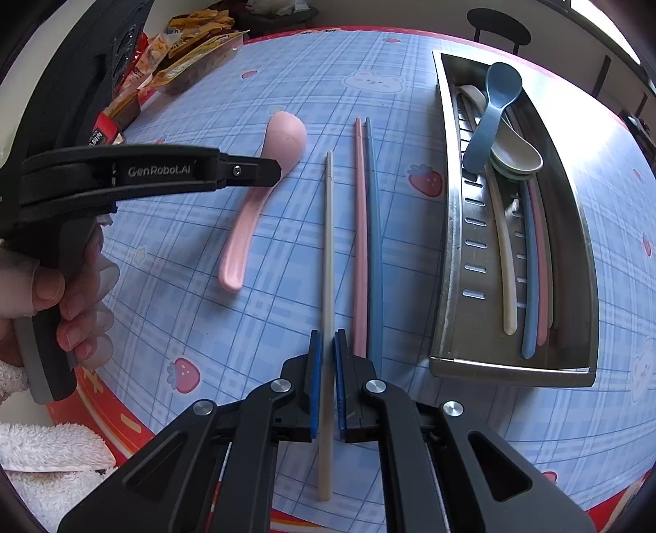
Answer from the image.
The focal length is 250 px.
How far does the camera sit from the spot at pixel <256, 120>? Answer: about 8.4 inches
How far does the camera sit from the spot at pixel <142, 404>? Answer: about 5.3 inches
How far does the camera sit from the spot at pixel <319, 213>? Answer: about 6.3 inches
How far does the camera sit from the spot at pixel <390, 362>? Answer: about 4.8 inches
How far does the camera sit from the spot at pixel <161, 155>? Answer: about 2.6 inches
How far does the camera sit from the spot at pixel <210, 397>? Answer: about 5.1 inches
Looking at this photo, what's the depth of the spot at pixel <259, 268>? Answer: about 6.1 inches
